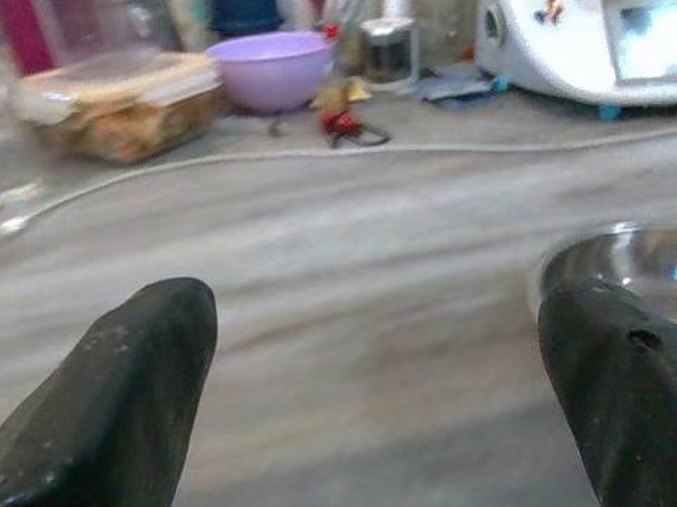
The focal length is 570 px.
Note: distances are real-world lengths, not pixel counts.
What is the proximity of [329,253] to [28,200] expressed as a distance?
24.3cm

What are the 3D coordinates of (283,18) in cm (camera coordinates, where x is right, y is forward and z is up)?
(-6.2, 64.7, 26.3)

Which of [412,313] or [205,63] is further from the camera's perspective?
[205,63]

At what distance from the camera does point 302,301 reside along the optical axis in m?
0.28

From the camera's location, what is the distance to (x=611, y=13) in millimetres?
475

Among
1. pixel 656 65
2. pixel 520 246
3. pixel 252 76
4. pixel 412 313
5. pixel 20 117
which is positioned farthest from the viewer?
pixel 252 76

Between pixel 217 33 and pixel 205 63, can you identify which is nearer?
pixel 205 63

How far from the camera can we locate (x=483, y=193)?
0.37 metres

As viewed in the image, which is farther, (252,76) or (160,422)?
(252,76)

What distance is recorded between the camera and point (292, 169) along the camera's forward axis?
433mm

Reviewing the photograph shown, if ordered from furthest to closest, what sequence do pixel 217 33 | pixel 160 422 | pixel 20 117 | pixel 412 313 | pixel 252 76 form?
pixel 217 33 → pixel 252 76 → pixel 20 117 → pixel 412 313 → pixel 160 422

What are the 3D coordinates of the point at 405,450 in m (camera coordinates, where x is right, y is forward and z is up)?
(0.023, 0.195, -0.069)

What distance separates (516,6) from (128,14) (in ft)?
1.09

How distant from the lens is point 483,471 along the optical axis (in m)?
0.18

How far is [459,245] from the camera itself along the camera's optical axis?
314mm

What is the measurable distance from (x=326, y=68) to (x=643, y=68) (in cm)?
27.0

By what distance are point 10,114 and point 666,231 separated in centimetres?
40.8

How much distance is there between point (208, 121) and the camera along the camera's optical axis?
0.51 meters

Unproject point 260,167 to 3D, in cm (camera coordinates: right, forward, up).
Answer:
(-6.0, 44.2, 6.6)

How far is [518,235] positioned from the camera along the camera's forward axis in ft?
1.05

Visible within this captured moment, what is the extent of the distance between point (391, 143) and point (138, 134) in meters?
0.20

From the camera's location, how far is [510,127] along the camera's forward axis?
48.5 centimetres

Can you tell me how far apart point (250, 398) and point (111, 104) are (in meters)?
0.30
